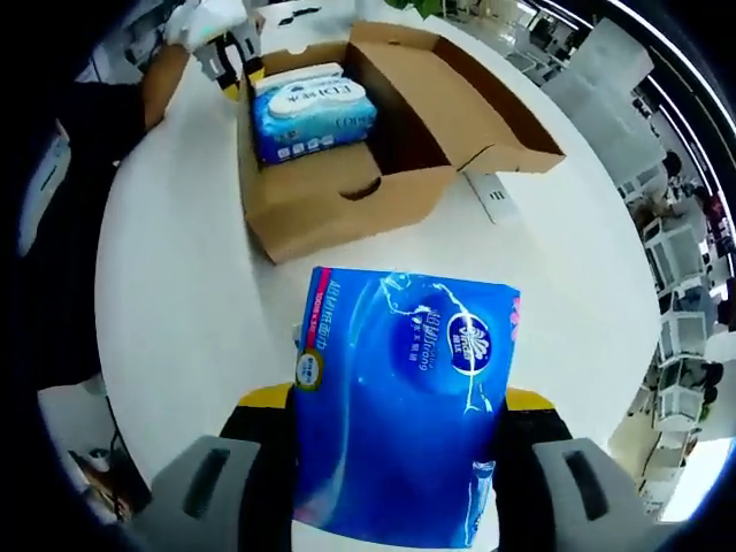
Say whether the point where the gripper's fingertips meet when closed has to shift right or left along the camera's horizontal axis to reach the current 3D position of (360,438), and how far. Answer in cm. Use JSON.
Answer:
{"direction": "left", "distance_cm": 2.0}

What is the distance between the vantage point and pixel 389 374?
0.076 metres

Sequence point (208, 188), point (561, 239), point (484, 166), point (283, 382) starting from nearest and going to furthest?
point (484, 166) → point (283, 382) → point (208, 188) → point (561, 239)

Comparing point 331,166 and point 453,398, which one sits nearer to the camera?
point 453,398

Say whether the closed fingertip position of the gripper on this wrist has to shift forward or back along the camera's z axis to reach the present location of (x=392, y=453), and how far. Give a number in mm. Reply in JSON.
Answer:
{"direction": "back", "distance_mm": 59}

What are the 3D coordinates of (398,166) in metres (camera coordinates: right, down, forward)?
(0.014, -0.122, 0.238)

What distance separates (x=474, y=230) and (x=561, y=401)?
261 mm

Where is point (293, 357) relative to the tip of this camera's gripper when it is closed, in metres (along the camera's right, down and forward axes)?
(-0.093, 0.013, 0.072)

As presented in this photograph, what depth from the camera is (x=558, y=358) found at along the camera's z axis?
24.6 centimetres

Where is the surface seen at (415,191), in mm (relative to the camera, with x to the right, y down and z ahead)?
(24, -70, 181)

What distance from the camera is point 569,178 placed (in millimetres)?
359

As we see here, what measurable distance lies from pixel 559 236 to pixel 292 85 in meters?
0.425

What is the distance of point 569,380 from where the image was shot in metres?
0.242

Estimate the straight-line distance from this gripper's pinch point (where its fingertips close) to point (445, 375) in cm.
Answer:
5.9

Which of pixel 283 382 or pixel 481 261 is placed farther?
pixel 481 261

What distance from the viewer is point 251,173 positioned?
17.6cm

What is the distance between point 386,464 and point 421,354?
0.043m

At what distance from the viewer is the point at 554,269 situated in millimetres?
280

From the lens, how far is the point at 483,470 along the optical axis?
0.066 metres

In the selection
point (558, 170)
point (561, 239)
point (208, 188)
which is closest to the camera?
point (208, 188)

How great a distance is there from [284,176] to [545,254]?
34.8 cm

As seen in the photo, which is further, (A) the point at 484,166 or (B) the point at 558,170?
(B) the point at 558,170

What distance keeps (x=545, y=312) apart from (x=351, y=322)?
0.280 meters

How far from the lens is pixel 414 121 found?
7.33 inches

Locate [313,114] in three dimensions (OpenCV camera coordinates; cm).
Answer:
(-7.5, -17.5, 20.3)

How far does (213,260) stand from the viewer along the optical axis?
0.207 m

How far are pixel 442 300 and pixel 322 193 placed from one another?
0.106 m
